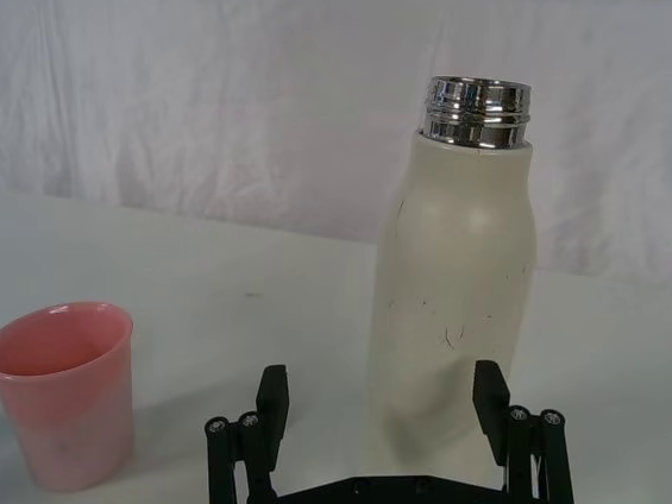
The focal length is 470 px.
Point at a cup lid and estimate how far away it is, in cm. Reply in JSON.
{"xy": [66, 390], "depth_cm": 22.2}
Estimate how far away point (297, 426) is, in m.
0.307
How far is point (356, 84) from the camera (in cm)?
58.5
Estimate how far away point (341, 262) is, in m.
0.541
